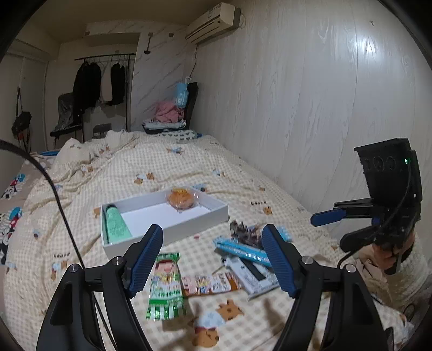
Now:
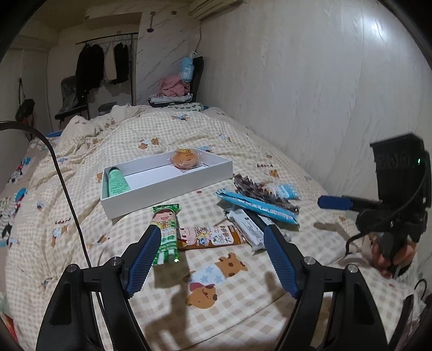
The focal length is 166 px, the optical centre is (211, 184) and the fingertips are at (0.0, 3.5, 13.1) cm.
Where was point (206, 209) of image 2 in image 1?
[204, 257]
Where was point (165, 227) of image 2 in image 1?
[170, 280]
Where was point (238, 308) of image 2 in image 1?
[237, 346]
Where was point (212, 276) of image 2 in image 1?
[213, 320]
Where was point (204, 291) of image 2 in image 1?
[207, 333]
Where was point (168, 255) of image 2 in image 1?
[176, 311]
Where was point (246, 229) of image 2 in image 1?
[242, 279]
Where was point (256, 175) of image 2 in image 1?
[250, 217]
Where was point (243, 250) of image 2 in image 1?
[240, 297]
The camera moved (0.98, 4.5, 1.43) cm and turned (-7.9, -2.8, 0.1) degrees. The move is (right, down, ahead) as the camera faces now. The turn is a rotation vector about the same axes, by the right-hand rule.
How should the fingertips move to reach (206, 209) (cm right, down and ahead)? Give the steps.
Match in image 1: (204, 257)
Lens distortion: too large to triangulate
Estimated depth ≈ 26.0 cm
Right of the camera = (x − centre x) × depth / focal length = (206 − 211) × 26.0 / 166 = -0.8 cm
Down from the camera = (y − centre y) × depth / focal length = (209 − 184) × 26.0 / 166 = 3.9 cm
Offset = (right, down, depth) − fingertips = (-0.8, 3.9, 26.0) − (0.0, 3.5, 13.1) = (-0.8, 0.4, 12.9) cm
Would the fingertips close on that exact spot? no
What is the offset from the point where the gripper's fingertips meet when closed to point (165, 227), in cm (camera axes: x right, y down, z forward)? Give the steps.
Match in image 1: (170, 280)
Lens distortion: too large to triangulate
Estimated depth ≈ 18.1 cm
Right of the camera ≈ -5.3 cm
Down from the camera ≈ 5.0 cm
Offset = (right, down, depth) − fingertips = (-5.3, 5.0, 18.1) − (0.0, 3.5, 13.1) = (-5.3, 1.5, 5.0) cm
Would the fingertips close on that exact spot? no
